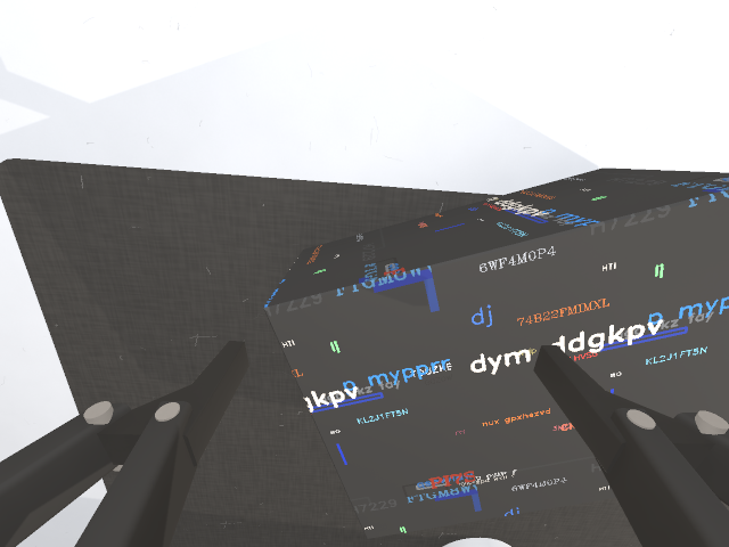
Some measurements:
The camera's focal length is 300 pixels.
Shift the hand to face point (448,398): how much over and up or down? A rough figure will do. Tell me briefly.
Translate 3cm right and 3cm down.
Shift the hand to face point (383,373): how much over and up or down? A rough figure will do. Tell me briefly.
Translate 0cm left and 2cm down.
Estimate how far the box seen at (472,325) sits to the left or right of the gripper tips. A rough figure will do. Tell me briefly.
From here, 3cm right.
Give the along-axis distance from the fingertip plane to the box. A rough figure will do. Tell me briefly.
2cm more.
